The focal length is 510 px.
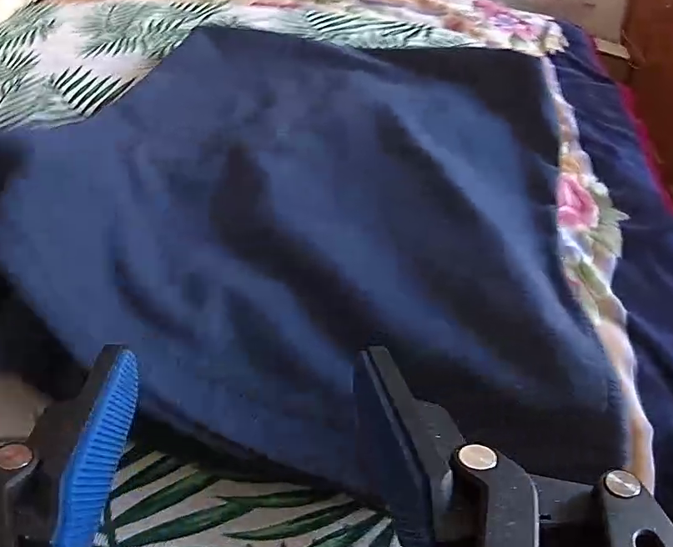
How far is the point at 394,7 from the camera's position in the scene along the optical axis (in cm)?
117.2

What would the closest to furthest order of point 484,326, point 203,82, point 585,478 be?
point 585,478 < point 484,326 < point 203,82

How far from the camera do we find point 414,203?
21.3 cm

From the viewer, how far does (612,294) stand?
0.57 metres

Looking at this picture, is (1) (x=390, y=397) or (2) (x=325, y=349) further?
(2) (x=325, y=349)

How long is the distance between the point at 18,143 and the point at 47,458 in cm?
13.6

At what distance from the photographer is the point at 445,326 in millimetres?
169

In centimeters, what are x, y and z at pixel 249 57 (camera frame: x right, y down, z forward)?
(-5.7, -15.1, 33.3)

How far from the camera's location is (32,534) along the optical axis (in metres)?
0.06

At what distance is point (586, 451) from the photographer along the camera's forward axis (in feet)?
0.46

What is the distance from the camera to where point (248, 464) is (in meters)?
0.16

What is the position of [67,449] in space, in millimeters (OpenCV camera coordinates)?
(-44, 31, 75)

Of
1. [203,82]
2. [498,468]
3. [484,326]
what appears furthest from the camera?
[203,82]

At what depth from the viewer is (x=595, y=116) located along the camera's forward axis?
35.15 inches

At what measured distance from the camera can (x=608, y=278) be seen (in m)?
0.60

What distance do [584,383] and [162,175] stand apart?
194 mm

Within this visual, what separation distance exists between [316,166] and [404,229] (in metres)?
0.06

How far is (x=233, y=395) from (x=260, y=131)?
0.15 meters

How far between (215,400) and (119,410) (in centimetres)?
5.9

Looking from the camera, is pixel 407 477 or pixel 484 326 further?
pixel 484 326

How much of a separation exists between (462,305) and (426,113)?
0.14 m

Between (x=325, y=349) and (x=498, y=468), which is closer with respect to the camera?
(x=498, y=468)

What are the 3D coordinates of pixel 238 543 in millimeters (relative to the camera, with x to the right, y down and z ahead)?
(-28, 88, 148)
